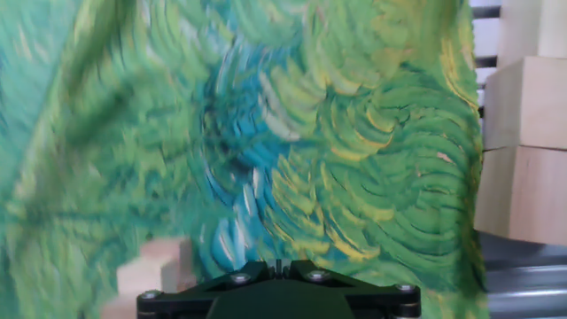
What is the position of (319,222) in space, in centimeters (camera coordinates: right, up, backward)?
(2.7, -5.4, -32.2)

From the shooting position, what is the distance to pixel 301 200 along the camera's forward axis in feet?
1.064

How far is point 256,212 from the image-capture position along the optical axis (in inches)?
12.84

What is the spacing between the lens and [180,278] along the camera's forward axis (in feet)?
0.978

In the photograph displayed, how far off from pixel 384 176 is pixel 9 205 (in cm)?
29.7

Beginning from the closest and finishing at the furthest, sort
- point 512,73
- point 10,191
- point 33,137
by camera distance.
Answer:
1. point 512,73
2. point 33,137
3. point 10,191

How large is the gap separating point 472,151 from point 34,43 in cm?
37.0

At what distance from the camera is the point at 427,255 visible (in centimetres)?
31.4

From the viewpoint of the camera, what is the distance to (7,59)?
0.341m

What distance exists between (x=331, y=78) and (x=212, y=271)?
18.4 centimetres

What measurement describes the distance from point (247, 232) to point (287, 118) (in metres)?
0.099

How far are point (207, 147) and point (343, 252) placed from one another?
0.139 metres

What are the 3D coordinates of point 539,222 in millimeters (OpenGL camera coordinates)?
(161, -43, -256)

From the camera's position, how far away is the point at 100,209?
333mm

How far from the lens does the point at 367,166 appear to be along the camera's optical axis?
322mm

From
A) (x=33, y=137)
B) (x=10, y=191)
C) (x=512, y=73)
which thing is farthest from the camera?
(x=10, y=191)

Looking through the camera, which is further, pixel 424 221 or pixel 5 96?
pixel 5 96

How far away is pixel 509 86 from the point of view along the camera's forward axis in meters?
0.281

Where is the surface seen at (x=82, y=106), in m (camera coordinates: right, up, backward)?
(-0.162, 0.039, -0.322)

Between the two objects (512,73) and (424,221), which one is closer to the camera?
(512,73)

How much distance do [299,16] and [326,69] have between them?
0.049 meters

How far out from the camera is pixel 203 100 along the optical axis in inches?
13.05
